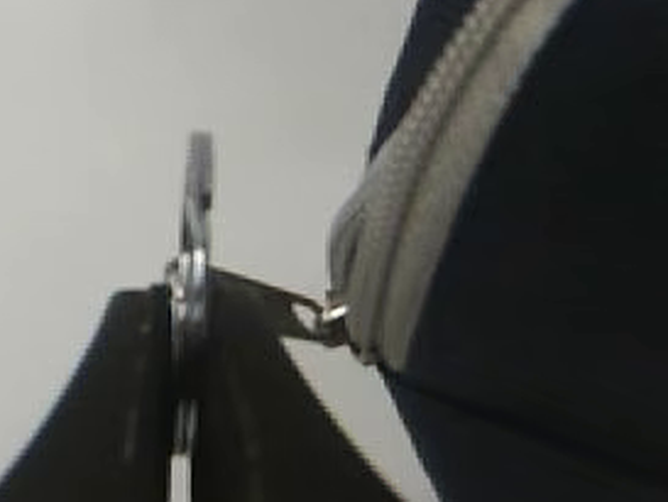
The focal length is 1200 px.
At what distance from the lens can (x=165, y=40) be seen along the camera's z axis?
1.047ft

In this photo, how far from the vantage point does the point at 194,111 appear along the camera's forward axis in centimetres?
30.3

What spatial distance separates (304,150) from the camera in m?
0.294

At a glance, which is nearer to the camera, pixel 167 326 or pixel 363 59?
pixel 167 326

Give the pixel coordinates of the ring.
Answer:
(192, 216)

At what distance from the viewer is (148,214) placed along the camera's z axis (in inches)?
11.19

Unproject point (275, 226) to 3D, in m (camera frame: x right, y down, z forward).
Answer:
(-0.014, -0.006, 0.281)

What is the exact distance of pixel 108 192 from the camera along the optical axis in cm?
28.8

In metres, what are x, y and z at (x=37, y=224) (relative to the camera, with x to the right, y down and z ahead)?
(-0.071, -0.006, 0.283)

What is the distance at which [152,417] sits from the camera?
0.303 ft

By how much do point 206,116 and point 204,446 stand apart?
213 millimetres

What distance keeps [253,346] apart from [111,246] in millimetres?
181

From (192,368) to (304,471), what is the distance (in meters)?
0.019

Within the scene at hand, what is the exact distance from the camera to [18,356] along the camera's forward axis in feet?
0.859

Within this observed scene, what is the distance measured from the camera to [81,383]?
97mm

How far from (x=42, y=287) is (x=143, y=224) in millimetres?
28
